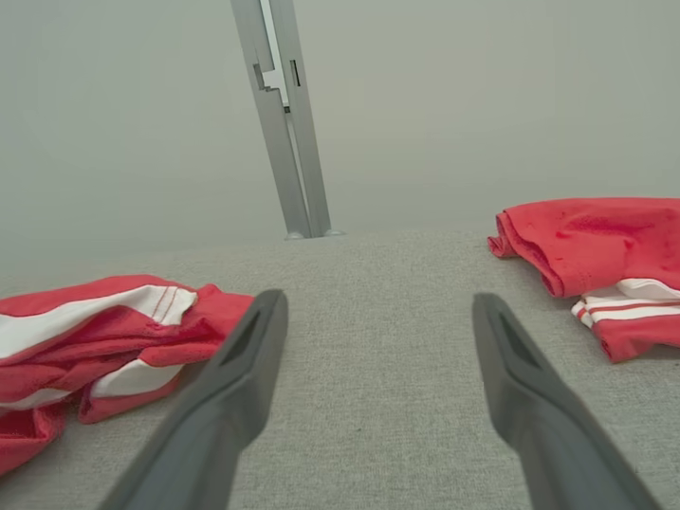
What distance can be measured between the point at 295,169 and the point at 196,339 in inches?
20.30

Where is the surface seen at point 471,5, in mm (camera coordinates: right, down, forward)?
(172, -324, 610)

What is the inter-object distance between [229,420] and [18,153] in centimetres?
87.7

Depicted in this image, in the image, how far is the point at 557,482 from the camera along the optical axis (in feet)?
0.209

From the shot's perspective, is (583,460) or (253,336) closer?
(583,460)

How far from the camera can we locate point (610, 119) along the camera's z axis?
2.161 feet

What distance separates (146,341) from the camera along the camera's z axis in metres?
0.252

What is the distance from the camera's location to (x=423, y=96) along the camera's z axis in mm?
669

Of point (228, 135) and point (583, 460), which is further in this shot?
point (228, 135)

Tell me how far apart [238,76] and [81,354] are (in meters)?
0.535

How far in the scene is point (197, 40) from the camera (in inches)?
26.24

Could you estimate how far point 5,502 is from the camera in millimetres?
234

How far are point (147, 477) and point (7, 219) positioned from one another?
37.59 inches

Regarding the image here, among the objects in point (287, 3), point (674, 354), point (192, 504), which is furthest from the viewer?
point (287, 3)

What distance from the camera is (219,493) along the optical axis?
0.072m

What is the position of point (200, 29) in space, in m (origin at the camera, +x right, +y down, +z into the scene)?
(-0.190, -0.308, 0.659)

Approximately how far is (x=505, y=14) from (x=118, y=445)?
0.642 m

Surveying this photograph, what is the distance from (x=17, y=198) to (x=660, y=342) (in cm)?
93.1

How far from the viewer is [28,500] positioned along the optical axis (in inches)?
9.20

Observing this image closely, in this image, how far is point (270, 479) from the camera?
0.222 m

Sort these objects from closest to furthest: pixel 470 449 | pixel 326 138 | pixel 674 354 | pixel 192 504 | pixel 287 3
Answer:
pixel 192 504 < pixel 470 449 < pixel 674 354 < pixel 287 3 < pixel 326 138

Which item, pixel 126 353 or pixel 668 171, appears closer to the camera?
pixel 126 353

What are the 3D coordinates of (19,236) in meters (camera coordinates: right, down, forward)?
(-0.568, -0.032, 0.853)
